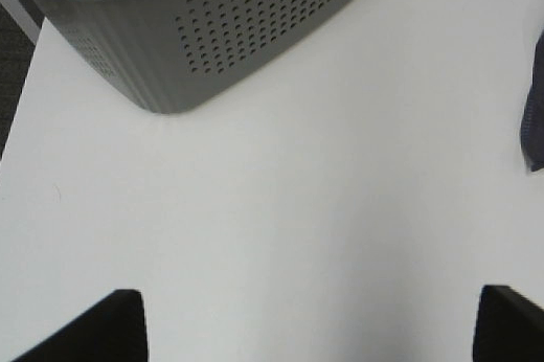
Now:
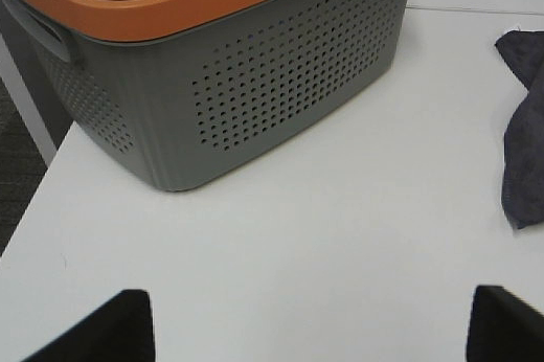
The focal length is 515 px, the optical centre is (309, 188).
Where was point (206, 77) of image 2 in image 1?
[191, 10]
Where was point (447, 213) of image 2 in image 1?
[459, 146]
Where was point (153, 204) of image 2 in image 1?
[144, 128]
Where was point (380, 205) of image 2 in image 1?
[388, 134]
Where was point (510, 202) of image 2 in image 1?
[528, 134]
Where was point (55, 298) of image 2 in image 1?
[55, 236]
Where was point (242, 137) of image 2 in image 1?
[237, 57]
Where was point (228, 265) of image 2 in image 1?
[227, 203]
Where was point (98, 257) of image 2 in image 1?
[93, 191]
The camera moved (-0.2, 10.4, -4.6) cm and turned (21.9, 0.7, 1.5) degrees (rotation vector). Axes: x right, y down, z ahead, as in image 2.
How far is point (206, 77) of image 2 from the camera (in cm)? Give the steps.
Same point in image 1: (191, 10)
Lens distortion: small
Without the rotation = (191, 10) rotated by (-21.9, -0.7, -1.5) degrees = (189, 216)
Shift in y = 216 - 77 = 139 px
Pixels from centre = 216 - 188 = 28 px
Depth = (focal length * move down - pixels from centre * move ahead) / shift = (515 * 10.4 - 28 * (-4.6)) / 139 = (5356 - (-128.8)) / 139 = 5484.8 / 139 = 39.5 cm
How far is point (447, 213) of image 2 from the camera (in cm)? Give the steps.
Same point in image 1: (459, 146)
Lens distortion: small
Without the rotation = (459, 146) rotated by (-21.9, -0.7, -1.5) degrees = (460, 343)
Shift in y = 343 - 213 = 130 px
Pixels from centre = 343 - 188 = 155 px
Depth = (focal length * move down - pixels from centre * move ahead) / shift = (515 * 10.4 - 155 * (-4.6)) / 130 = (5356 - (-713)) / 130 = 6069 / 130 = 46.7 cm
